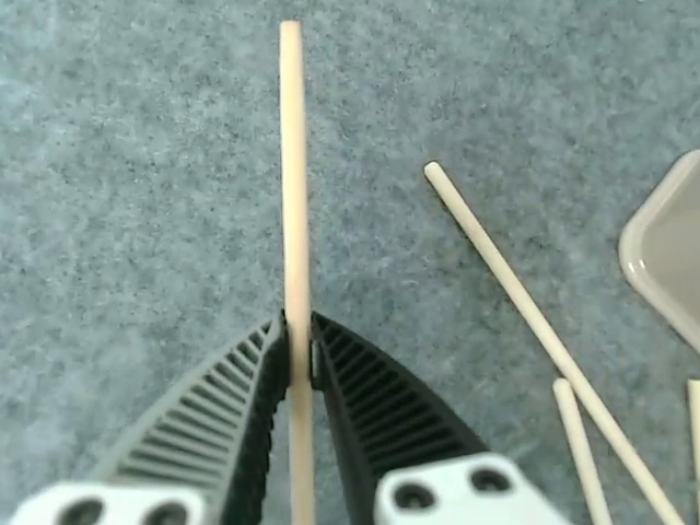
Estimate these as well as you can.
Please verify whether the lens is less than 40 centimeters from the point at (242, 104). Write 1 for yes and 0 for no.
1
